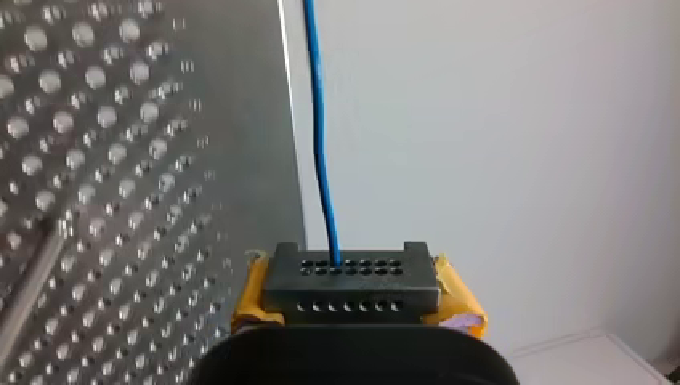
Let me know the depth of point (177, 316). 30.0 cm
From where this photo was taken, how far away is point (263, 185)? 27.8 cm
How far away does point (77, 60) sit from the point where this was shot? 22.6 cm
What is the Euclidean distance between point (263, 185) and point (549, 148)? 103.1 cm
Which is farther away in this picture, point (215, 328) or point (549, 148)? point (549, 148)
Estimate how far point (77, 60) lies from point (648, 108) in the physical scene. 130.2 cm
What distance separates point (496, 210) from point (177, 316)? 100.7 cm
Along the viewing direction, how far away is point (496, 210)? 118.4 cm
